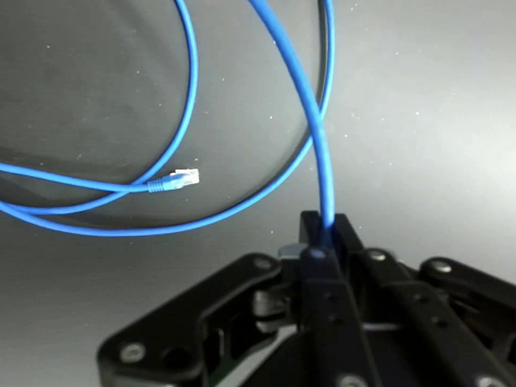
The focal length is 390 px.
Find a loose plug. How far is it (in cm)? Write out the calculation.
Pixel: (175, 180)
Opposite edges: (146, 187), (198, 174)
Size in pixels = sqrt((198 - 146)^2 + (187 - 174)^2) = 54 px
Real size ≈ 4.4 cm
Distance from the camera = focal length * real size / size in pixels = 390 * 4.4 / 54 = 31.8 cm
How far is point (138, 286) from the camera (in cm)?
34.8
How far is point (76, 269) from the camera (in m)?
0.34
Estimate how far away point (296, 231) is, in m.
0.36
